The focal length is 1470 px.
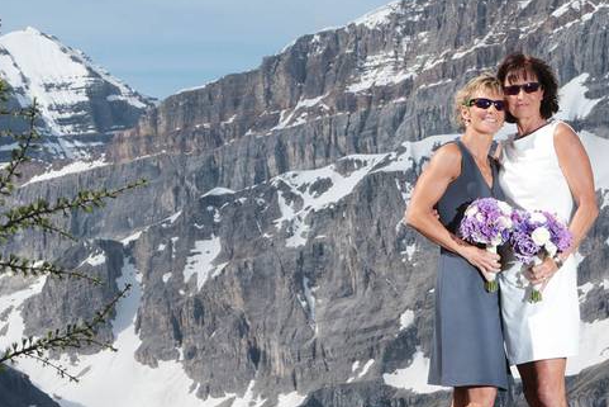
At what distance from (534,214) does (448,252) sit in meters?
1.05

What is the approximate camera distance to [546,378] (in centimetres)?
1498

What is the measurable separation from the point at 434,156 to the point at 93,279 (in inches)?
168

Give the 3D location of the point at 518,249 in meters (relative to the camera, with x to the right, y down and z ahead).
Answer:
(2.15, 0.46, 14.64)

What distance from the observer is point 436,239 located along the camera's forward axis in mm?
15017

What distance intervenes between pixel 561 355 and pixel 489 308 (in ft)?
2.89

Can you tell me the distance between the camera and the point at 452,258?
15.2 m

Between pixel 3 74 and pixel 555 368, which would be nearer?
pixel 3 74

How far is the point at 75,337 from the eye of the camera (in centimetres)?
1289

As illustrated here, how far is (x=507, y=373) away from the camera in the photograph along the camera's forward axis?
49.0 ft

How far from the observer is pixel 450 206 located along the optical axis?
15.3 meters

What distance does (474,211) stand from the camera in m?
14.8

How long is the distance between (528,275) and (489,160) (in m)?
1.50

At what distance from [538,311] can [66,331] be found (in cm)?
487

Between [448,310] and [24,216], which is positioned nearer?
[24,216]

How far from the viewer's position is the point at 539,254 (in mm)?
14695

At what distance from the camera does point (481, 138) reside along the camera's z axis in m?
15.3

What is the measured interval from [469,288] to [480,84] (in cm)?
216

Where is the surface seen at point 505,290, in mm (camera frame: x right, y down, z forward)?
(2075, 901, 15053)

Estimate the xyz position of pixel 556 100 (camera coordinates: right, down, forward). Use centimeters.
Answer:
(274, -111, 1582)
